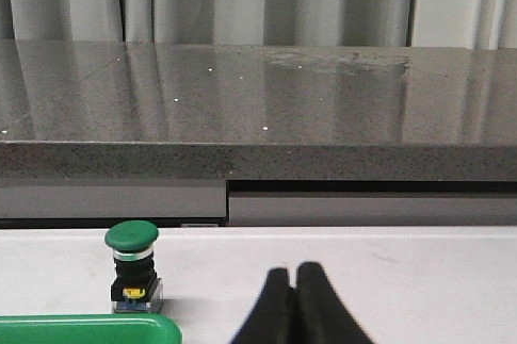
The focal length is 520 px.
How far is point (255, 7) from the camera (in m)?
1.129
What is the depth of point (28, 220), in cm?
56.1
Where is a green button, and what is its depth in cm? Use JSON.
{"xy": [132, 266], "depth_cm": 39.0}
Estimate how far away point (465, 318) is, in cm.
43.3
